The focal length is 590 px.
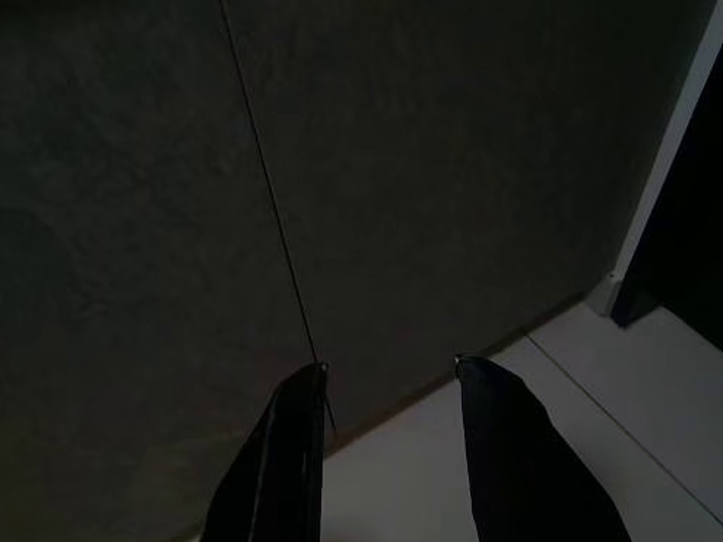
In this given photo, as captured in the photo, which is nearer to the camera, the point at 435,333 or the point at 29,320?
the point at 29,320

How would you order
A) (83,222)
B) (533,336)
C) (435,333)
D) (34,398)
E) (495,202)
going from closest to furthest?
(83,222) → (34,398) → (495,202) → (435,333) → (533,336)

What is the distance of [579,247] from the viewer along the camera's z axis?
90.3cm

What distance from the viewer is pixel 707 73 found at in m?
0.726

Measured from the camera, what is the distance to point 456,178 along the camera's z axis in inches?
24.66

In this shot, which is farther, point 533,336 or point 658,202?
point 533,336

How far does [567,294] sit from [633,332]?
6.61 inches

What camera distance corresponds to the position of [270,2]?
394mm

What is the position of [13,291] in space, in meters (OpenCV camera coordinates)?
(-0.254, 0.015, 0.424)

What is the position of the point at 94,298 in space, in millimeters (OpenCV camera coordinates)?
(-214, 22, 468)

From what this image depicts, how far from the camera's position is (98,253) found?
1.453 feet

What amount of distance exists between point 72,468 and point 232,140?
0.386m

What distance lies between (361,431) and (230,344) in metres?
0.413

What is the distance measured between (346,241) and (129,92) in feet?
0.874

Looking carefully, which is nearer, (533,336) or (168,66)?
(168,66)

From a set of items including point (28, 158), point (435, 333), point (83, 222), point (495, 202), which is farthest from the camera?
point (435, 333)

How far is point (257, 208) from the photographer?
0.501 meters

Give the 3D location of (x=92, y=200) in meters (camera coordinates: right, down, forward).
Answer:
(-0.190, -0.050, 0.414)

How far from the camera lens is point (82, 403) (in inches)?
21.12

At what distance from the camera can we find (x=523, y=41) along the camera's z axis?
549 millimetres

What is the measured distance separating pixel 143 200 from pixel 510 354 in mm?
764

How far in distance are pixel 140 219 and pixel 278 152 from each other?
119mm

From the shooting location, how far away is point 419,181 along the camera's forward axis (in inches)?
23.50
